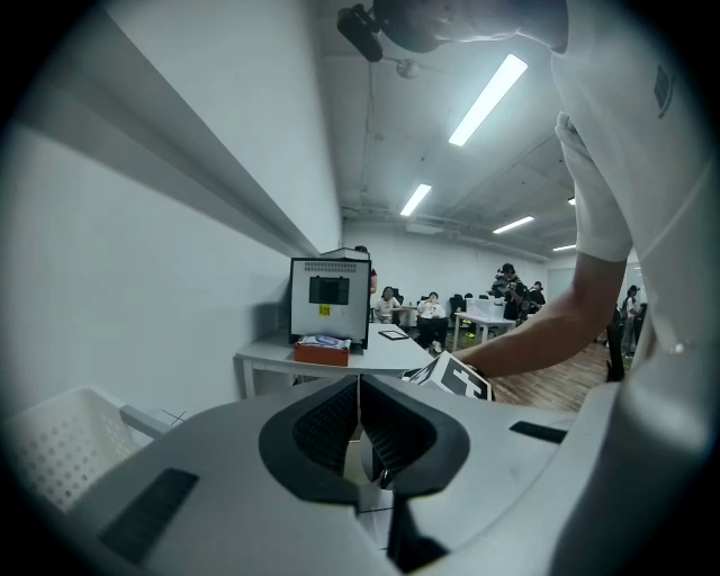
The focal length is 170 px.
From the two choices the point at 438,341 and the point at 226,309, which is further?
the point at 438,341

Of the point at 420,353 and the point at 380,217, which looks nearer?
the point at 420,353

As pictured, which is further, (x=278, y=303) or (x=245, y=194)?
(x=278, y=303)

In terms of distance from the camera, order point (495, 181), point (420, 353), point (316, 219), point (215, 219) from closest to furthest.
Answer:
point (215, 219) < point (420, 353) < point (316, 219) < point (495, 181)

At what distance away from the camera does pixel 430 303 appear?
3.40 m

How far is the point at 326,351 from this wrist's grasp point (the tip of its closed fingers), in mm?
663

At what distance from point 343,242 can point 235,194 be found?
411.9 cm

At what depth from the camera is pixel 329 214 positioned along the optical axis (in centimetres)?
225.9

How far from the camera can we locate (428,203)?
12.197 ft

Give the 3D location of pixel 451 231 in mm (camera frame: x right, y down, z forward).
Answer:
(2517, -1636, 4315)

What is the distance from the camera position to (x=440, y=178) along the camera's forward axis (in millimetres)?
2757

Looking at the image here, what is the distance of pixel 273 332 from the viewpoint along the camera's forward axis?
1.06m

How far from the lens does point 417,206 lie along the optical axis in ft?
12.97

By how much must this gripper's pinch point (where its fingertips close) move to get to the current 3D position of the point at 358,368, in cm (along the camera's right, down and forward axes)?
(-2.4, 29.4, 59.4)

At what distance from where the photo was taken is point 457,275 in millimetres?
4759

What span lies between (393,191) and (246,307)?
144.31 inches

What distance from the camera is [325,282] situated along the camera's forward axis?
83.8cm

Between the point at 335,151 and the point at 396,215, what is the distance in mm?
2521

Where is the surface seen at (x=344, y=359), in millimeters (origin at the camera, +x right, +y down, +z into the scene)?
(-77, 313, 722)

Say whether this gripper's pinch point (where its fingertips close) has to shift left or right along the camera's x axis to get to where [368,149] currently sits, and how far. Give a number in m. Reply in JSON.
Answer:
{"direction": "right", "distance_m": 0.092}

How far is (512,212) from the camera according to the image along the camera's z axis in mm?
3317

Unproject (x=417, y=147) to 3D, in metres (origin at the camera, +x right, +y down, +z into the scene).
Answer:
(0.863, -2.188, 2.106)

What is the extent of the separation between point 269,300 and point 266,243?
1.227 ft

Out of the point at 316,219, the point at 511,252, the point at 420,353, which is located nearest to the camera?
the point at 420,353

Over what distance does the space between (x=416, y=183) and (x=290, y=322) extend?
353.2 cm

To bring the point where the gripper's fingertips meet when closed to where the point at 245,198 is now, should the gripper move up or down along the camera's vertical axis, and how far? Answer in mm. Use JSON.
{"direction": "up", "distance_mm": 469}

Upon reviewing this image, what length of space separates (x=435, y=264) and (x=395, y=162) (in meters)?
3.11
